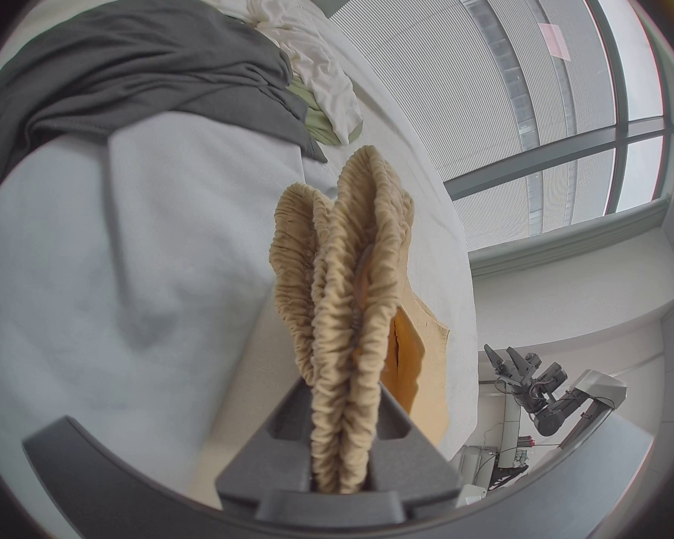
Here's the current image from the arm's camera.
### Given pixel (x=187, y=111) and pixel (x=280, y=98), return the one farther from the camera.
pixel (x=280, y=98)

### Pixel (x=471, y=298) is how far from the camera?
0.954 m

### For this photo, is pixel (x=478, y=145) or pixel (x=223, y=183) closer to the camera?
pixel (x=223, y=183)

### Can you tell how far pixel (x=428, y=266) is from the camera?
0.421 m

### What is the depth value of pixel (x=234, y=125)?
0.103 m

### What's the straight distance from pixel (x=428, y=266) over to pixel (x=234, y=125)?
0.429 m

